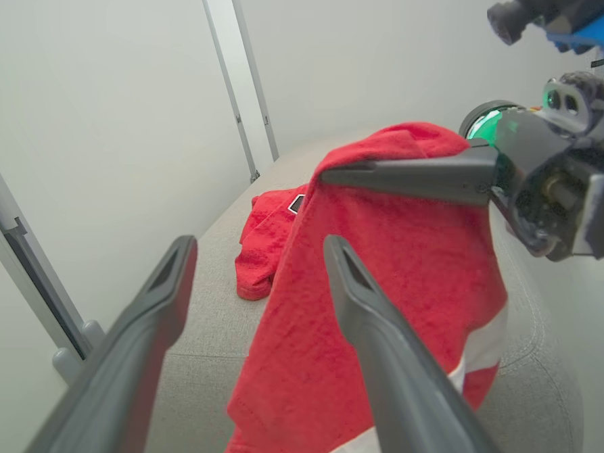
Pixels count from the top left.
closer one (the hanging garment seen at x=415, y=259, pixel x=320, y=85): the hanging garment seen at x=415, y=259
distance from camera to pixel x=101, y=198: 73.4 centimeters
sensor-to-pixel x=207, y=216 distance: 116.6 centimeters
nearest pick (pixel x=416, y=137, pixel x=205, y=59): pixel x=416, y=137
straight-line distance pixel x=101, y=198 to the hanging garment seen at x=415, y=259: 77.1 centimeters
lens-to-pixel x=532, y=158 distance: 14.1 centimeters
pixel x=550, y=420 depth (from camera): 28.9 centimeters
